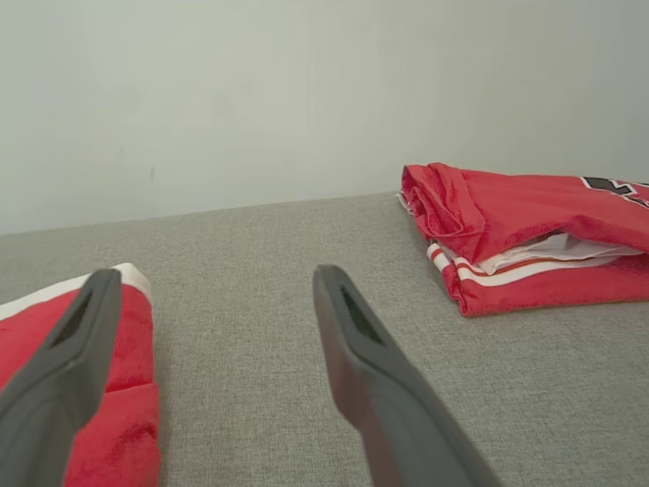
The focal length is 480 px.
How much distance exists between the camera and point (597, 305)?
31.4 centimetres

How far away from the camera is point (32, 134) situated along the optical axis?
568 millimetres

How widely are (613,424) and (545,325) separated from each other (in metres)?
0.069

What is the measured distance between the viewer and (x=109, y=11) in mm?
527

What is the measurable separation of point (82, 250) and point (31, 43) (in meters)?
0.307

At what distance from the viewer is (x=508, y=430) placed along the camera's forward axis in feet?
0.765

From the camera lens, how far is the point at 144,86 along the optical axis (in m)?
0.565

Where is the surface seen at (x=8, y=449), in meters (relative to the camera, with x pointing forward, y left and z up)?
(0.058, 0.043, -0.028)

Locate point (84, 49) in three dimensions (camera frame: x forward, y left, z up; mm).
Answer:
(539, 281, 231)

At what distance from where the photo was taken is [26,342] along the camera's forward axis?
8.51 inches

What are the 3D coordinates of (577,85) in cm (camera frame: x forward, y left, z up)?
(63.4, -29.3, 18.5)

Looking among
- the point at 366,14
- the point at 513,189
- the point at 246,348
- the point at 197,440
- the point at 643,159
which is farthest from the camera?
the point at 643,159

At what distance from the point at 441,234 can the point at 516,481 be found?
0.170m

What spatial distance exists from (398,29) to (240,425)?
1.633 ft

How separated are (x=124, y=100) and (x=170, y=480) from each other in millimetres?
495

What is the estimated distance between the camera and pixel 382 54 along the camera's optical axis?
0.590m

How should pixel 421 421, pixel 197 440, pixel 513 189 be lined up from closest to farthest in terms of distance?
pixel 421 421
pixel 197 440
pixel 513 189

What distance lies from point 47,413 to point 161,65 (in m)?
0.568

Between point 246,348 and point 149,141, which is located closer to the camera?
point 246,348

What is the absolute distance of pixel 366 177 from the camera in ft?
2.127

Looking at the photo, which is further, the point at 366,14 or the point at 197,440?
the point at 366,14

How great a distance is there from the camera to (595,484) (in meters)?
0.212
